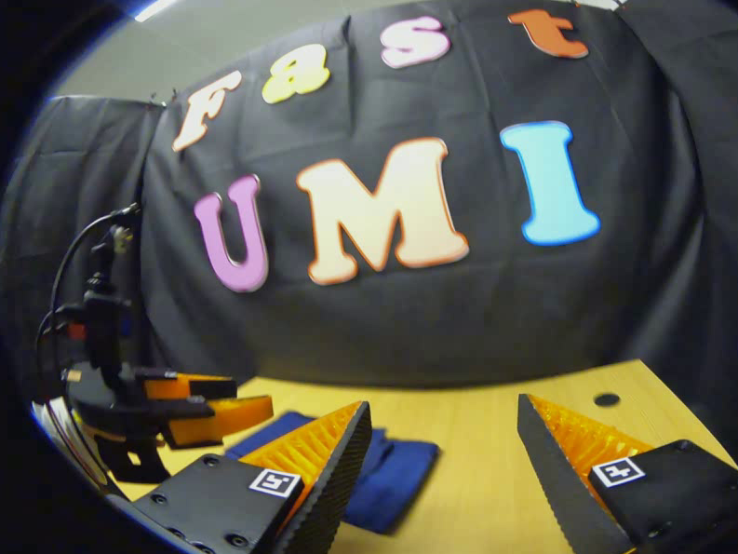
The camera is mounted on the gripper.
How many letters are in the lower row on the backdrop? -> Three
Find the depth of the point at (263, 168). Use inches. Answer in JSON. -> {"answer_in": 28.8}
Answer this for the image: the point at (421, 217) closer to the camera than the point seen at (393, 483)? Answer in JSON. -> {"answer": false}
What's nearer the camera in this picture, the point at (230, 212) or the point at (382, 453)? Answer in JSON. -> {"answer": "point at (382, 453)"}
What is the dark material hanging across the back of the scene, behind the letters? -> A black curtain
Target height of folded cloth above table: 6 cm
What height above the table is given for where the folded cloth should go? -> 6 cm
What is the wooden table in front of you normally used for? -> It is used for placing things on and working at.
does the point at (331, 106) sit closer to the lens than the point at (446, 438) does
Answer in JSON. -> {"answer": false}
